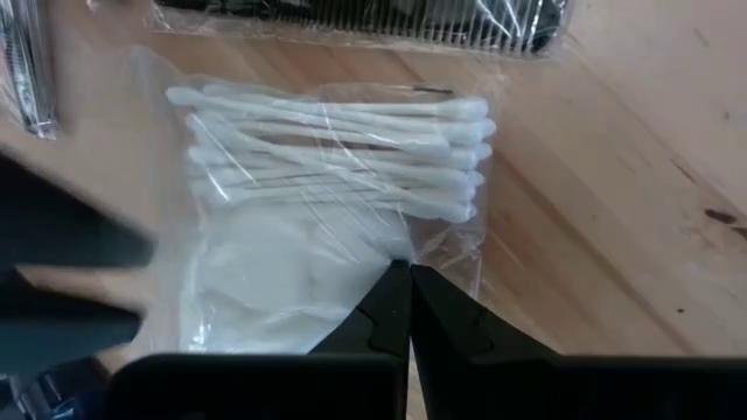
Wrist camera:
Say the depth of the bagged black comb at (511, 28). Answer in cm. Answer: around 8.6 cm
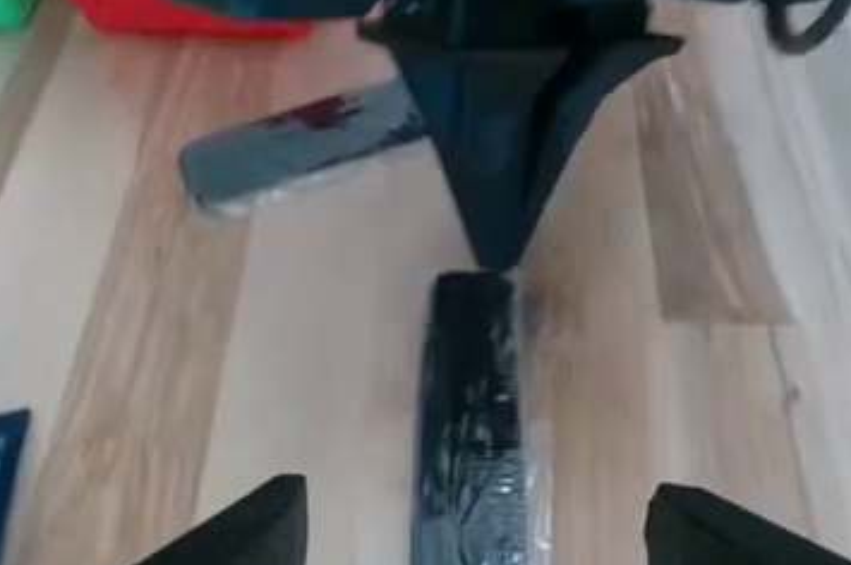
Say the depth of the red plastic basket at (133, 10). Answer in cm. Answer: around 29.5 cm
